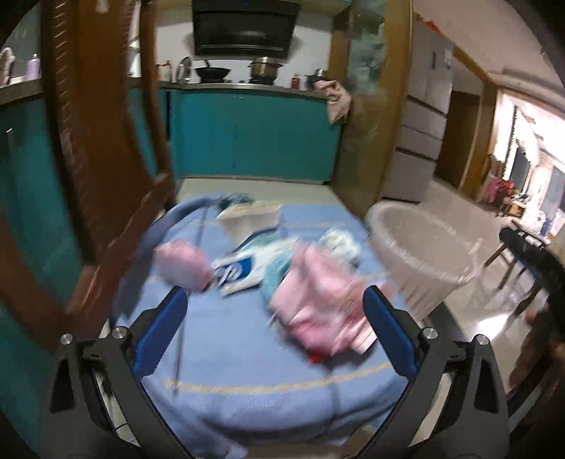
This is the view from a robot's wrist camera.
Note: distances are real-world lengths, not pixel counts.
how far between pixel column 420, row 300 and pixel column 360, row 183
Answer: ~1.19 m
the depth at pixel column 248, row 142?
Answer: ~1.62 m
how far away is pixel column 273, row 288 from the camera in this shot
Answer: ~0.26 m
